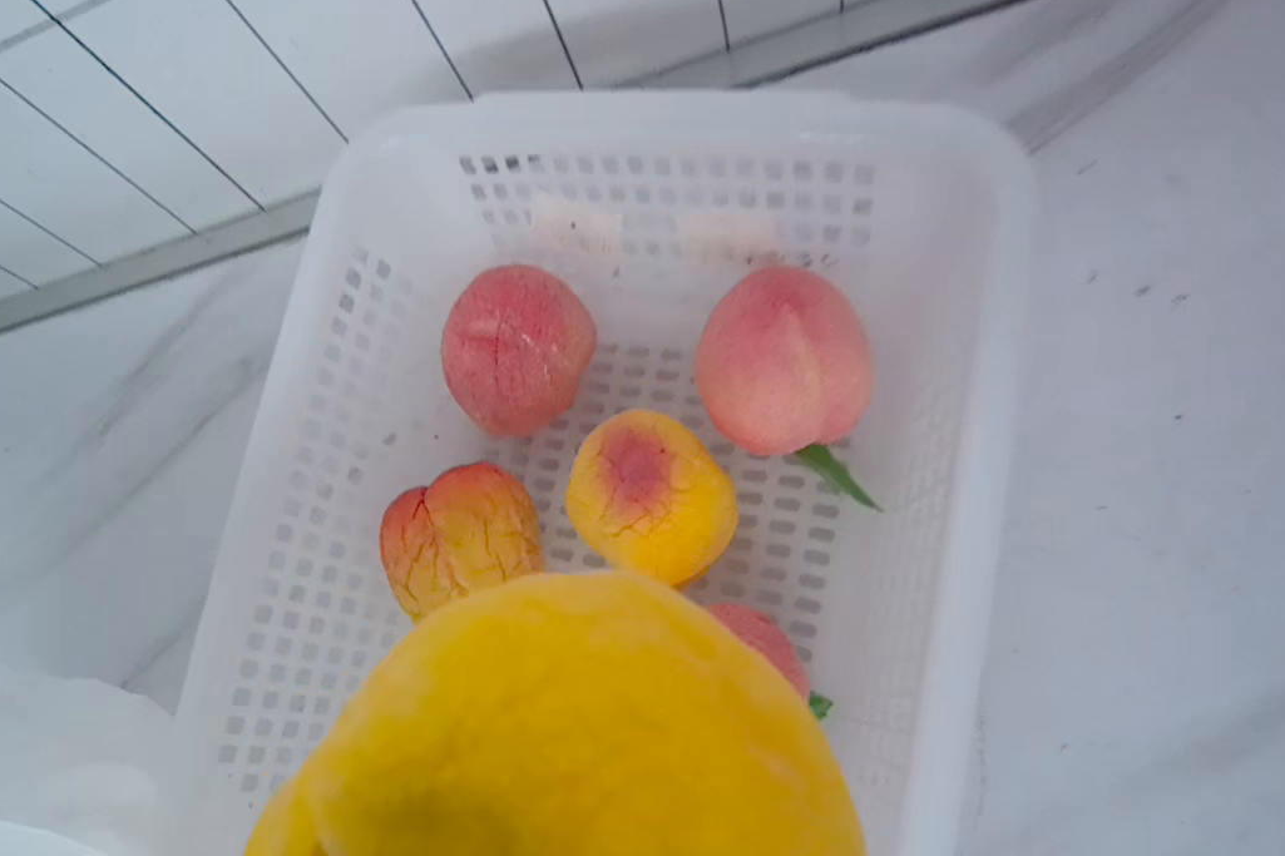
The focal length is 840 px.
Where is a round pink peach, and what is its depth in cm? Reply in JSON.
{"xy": [518, 340], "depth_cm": 36.2}
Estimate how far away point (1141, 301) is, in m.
0.338
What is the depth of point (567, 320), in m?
0.369
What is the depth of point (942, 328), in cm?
27.5
